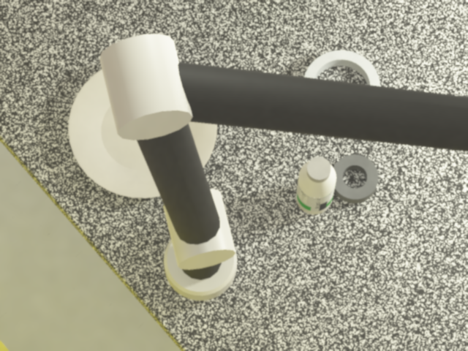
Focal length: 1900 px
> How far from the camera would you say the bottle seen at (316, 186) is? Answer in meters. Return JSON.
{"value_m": 2.39}
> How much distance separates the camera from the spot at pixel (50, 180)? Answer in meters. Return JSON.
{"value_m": 2.50}
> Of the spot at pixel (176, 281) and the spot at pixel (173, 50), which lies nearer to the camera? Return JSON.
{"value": "spot at pixel (173, 50)"}
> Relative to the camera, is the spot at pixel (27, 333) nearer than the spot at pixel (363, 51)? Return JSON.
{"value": false}
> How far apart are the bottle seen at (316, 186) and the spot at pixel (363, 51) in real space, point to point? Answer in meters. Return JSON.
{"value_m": 0.25}
